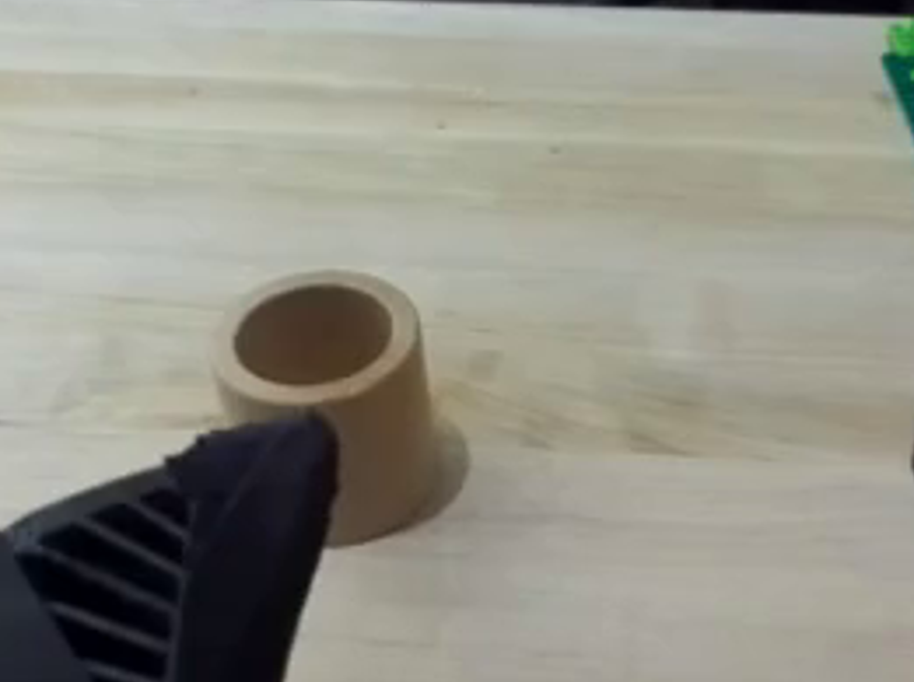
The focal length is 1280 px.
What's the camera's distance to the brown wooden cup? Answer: 38.0 centimetres.
